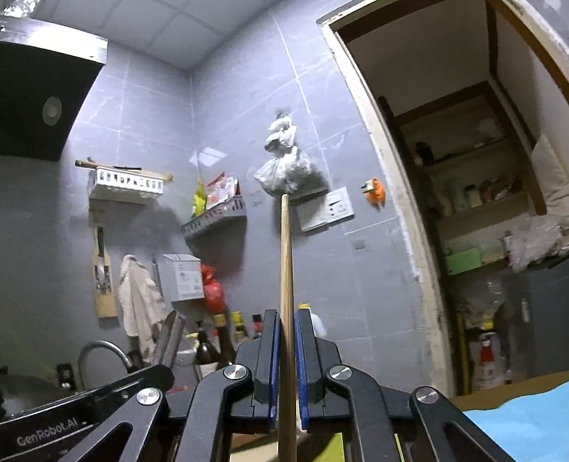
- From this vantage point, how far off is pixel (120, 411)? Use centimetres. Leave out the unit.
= 5.4
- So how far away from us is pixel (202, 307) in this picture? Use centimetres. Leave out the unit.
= 98.5
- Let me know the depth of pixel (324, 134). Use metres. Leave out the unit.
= 0.843
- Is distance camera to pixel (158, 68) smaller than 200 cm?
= Yep.
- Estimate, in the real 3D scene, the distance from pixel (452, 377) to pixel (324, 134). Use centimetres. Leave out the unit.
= 82.1
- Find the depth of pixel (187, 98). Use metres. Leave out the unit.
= 1.286
